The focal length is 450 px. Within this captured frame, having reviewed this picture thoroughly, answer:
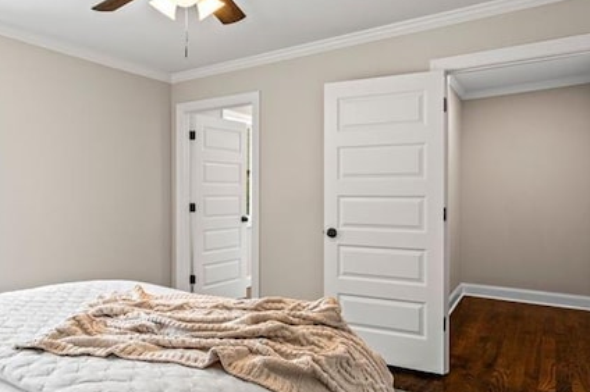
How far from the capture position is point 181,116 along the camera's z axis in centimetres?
436

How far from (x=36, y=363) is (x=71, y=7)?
2443mm

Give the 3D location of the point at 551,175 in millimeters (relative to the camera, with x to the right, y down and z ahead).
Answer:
(2793, -220, 5446)

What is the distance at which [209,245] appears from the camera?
181 inches

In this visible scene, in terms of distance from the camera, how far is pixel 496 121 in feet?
18.7

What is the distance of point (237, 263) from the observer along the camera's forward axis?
5.03 m

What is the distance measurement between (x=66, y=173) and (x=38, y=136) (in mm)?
348

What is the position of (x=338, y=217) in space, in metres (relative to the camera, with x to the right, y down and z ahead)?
(0.31, 0.16, 3.49)

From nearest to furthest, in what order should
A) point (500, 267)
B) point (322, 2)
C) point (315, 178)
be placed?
point (322, 2), point (315, 178), point (500, 267)

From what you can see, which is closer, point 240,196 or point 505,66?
point 505,66

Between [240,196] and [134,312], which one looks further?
[240,196]

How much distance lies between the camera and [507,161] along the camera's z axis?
18.5ft

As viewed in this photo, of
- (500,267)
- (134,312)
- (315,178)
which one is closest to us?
(134,312)

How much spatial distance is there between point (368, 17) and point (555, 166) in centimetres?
336

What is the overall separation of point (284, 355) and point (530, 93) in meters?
5.24

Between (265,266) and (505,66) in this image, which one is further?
(265,266)

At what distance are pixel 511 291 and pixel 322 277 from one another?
3.02 meters

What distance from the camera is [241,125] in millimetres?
5044

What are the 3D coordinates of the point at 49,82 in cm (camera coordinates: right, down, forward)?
(-188, -87, 326)

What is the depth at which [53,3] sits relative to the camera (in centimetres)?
268

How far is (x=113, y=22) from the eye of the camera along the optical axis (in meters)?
3.04

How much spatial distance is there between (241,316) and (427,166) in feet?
6.77

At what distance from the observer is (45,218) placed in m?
3.22
